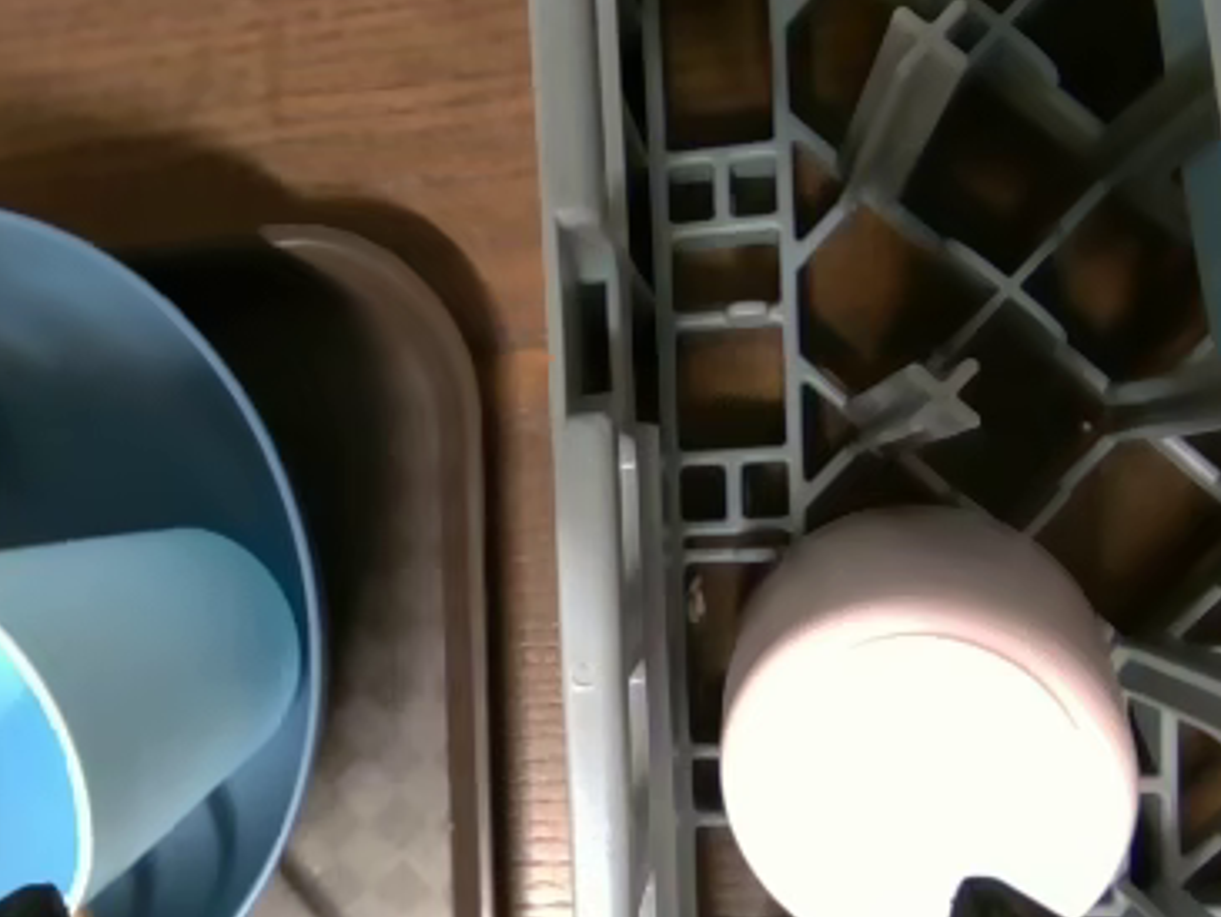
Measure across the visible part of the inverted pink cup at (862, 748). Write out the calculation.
Physical span ≈ 5.7 cm
Endpoints: (722, 781), (1120, 690)
Apparent span = √((1120 - 722)² + (781 - 690)²) = 408 px
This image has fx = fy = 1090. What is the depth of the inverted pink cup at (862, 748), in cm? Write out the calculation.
Depth = focal length × physical span / apparent span = 1090 × 5.7 / 408 = 15.2 cm
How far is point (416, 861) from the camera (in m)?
0.280
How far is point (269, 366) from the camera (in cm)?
28.0
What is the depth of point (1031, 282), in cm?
23.6
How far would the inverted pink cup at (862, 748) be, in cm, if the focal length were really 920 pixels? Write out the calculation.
Depth = focal length × physical span / apparent span = 920 × 5.7 / 408 = 12.9 cm
